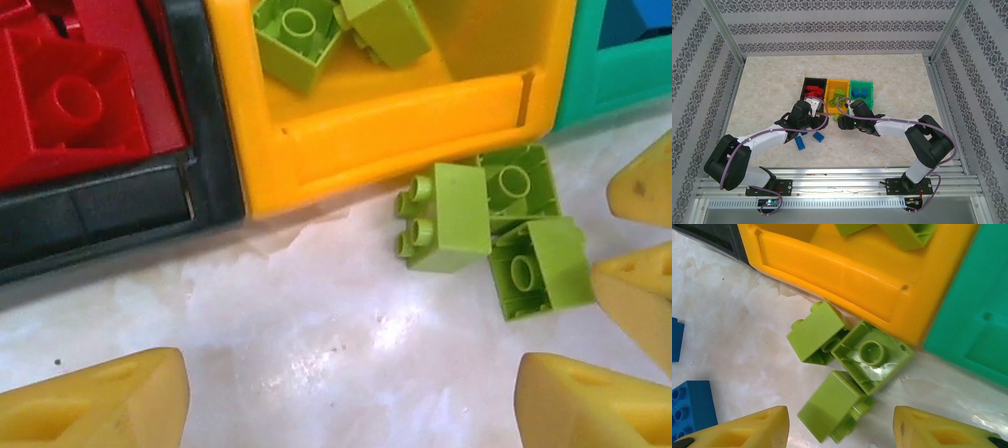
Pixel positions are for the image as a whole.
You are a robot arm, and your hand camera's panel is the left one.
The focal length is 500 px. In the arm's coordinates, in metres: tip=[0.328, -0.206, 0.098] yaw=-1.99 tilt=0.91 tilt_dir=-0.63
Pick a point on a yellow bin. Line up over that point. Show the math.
Yellow bin: pixel (382, 125)
Where the gripper would land: (288, 395)
Error right in the image ≈ 0.019 m
Error up in the image ≈ 0.078 m
Image right, in the arm's axes = (cos(yaw), sin(yaw)) = (cos(-1.99), sin(-1.99)) = (-0.407, -0.913)
Image up, in the arm's axes = (-sin(yaw), cos(yaw)) = (0.913, -0.407)
Move = error right × image right + error up × image up = 0.019 × (-0.407, -0.913) + 0.078 × (0.913, -0.407) = (0.063, -0.049) m
Goal = tip + move = (0.328, -0.206) + (0.063, -0.049) = (0.391, -0.255) m
Distance to move = √(0.063² + (-0.049)²) = 0.080 m
Lined up before moving (within 0.02 m)? 0.080 ≥ 0.02, so no
